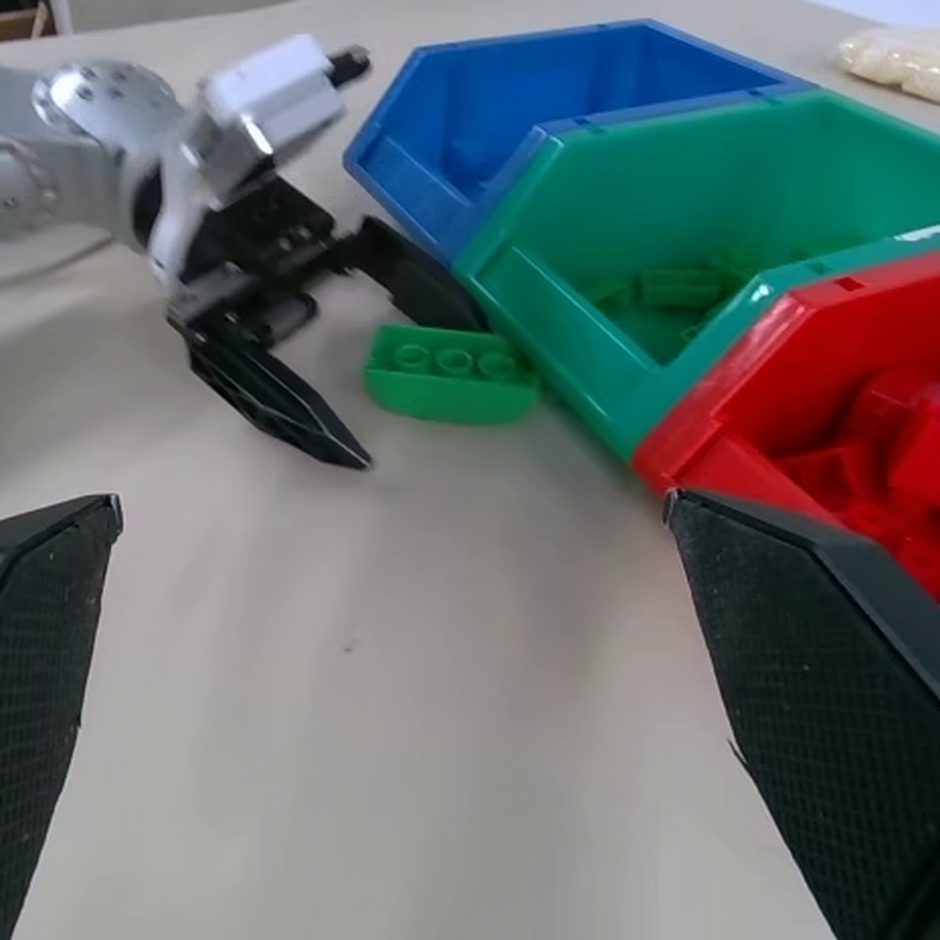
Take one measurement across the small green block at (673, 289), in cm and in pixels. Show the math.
Real size ≈ 3.4 cm
Edges: (641, 289), (722, 289)
Size in pixels = 722 - 641 = 81 px
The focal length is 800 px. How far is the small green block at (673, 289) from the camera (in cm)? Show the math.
Depth = focal length × real size / size in pixels = 800 × 3.4 / 81 = 33.6 cm
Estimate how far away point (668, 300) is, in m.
0.332
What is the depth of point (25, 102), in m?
0.305
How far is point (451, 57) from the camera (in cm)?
38.0
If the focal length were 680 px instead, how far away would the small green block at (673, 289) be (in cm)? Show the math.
Depth = focal length × real size / size in pixels = 680 × 3.4 / 81 = 28.5 cm
